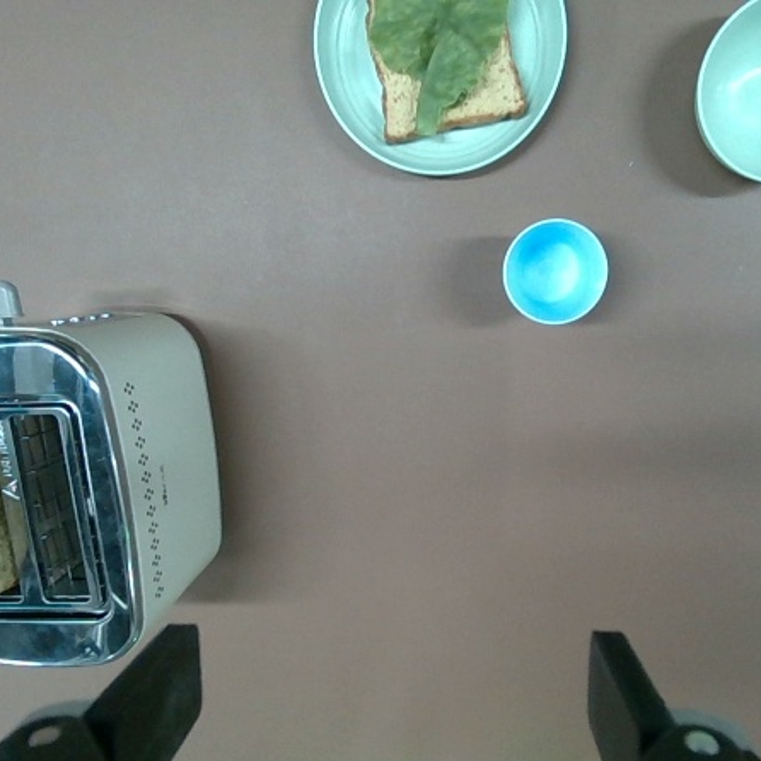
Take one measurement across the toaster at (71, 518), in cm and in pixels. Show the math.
True span ≈ 25.5 cm
Edges: (40, 322), (94, 663)
Span in the image = √((94 - 40)² + (663 - 322)²) = 345 px
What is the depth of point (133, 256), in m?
0.593
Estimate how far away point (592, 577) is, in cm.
63.4
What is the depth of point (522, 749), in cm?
68.2
